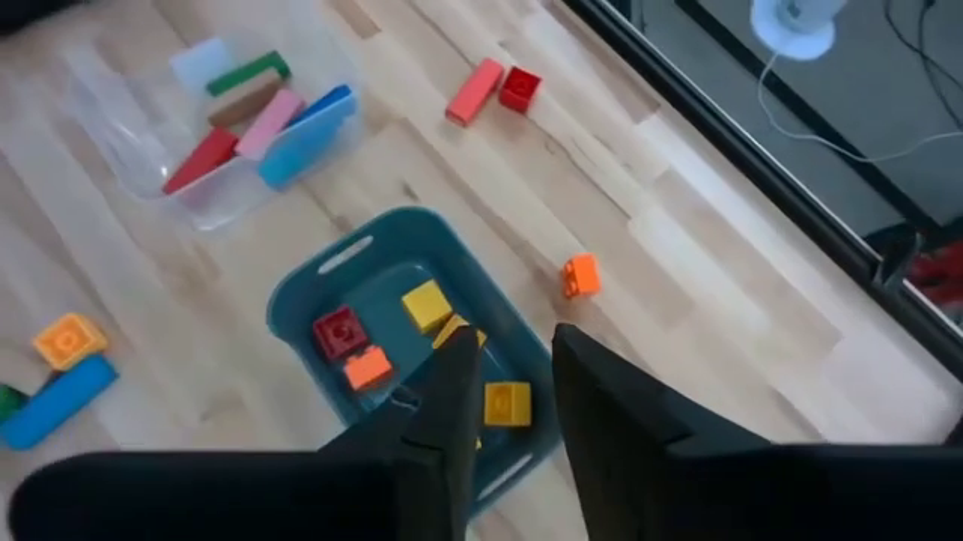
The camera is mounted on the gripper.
**Question:** For the slowest grab of the blue block seen at (62, 398), should the gripper parked at the left or right edge of the picture be used?
**Answer:** right

**Question:** Which object has less sideways clearance from the picture's right border, the yellow block seen at (506, 395) or the orange block seen at (71, 338)?
**Answer:** the yellow block

**Question:** Starting at the orange block seen at (71, 338) and applying the offset to the yellow block seen at (506, 395) twice, on which side of the yellow block seen at (506, 395) do you land, right or left?
**Answer:** right

**Question:** Is the horizontal gap from the blue block seen at (62, 398) to the right edge bigger than half the image width?
**Answer:** yes

